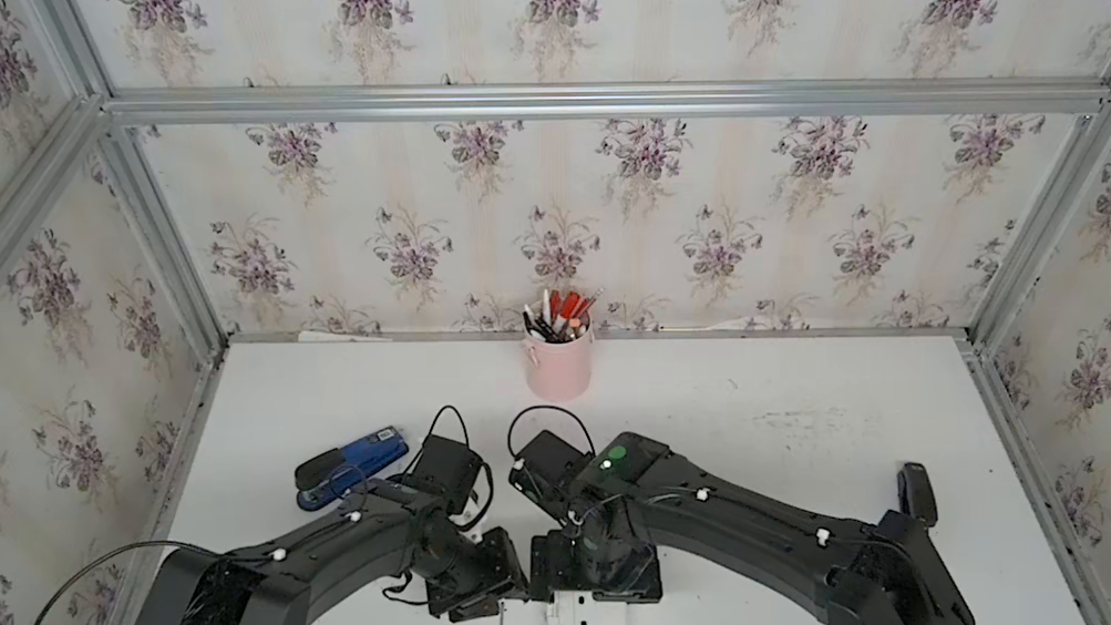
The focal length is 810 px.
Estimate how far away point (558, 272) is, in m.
1.190
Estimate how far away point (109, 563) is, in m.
1.001
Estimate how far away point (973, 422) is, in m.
1.150
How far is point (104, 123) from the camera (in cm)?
94.3
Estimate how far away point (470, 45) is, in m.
0.944
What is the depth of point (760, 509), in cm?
59.0
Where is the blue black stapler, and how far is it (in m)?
(323, 471), 1.018 m
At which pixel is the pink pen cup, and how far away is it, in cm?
(562, 371), 114.8 cm
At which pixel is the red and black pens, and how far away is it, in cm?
(562, 319), 111.1 cm
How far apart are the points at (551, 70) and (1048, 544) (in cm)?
85.3
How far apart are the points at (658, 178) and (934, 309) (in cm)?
50.0
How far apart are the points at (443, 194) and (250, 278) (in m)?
0.331
